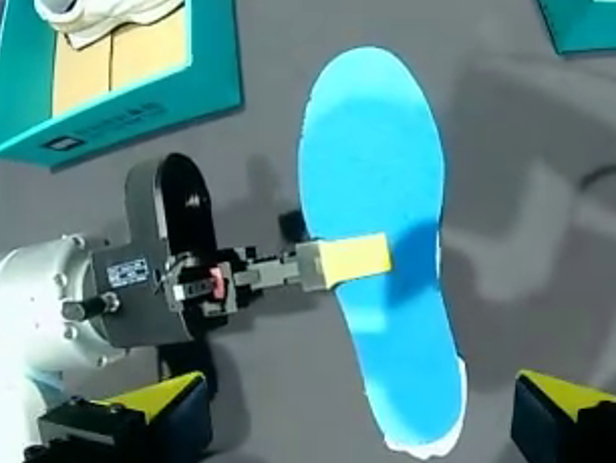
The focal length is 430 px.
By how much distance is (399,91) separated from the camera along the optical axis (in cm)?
25.2

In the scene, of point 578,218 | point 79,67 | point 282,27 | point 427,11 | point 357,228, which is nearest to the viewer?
point 357,228

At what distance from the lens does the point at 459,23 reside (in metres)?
0.463

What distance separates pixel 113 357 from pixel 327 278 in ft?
0.545

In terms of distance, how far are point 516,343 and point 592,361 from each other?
0.357 feet

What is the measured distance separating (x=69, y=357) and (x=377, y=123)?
0.828 ft

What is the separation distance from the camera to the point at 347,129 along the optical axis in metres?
0.252

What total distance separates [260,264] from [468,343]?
33.4 cm

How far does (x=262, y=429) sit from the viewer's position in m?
0.528

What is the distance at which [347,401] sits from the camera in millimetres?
499

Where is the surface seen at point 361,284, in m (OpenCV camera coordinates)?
(0.030, 0.030, 0.241)

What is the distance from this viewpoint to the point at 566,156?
43.1 cm

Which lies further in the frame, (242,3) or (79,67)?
(79,67)

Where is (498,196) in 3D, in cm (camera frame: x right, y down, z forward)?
(21.7, -4.1, 45.4)

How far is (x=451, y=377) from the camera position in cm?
23.9

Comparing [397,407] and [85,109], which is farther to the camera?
[85,109]

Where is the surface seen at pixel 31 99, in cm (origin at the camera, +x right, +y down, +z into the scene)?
(-46.4, -21.1, 57.3)

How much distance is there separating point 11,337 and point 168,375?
0.351 metres

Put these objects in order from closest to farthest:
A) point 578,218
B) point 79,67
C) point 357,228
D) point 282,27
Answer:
1. point 357,228
2. point 578,218
3. point 282,27
4. point 79,67

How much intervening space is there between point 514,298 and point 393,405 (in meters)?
0.278

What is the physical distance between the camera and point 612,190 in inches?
16.33

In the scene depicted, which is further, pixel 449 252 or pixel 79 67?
pixel 79 67

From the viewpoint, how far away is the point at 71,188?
613 millimetres
